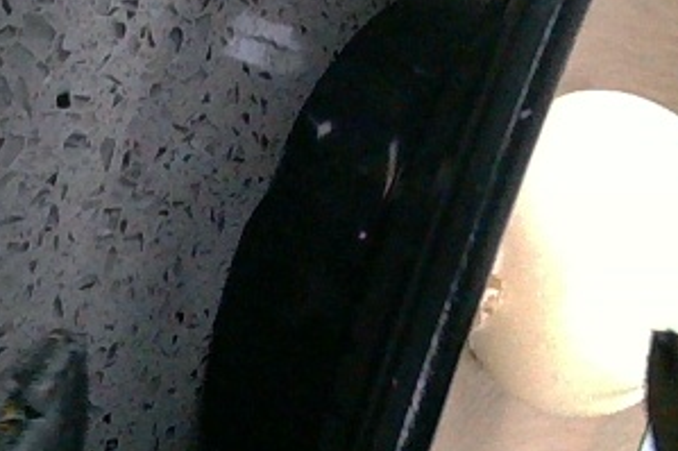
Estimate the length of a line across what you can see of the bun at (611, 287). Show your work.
Physical size ≈ 5.3 cm
Edges: (569, 415), (670, 112)
Size in the image = √((670 − 569)² + (415 − 112)²) = 319 px
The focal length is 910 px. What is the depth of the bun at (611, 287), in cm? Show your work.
Depth = focal length × physical size / size in the image = 910 × 5.3 / 319 = 15.1 cm
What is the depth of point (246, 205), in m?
0.132
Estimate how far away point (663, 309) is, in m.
0.140
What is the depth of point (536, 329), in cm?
14.4
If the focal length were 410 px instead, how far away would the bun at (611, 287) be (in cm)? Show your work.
Depth = focal length × physical size / size in the image = 410 × 5.3 / 319 = 6.8 cm
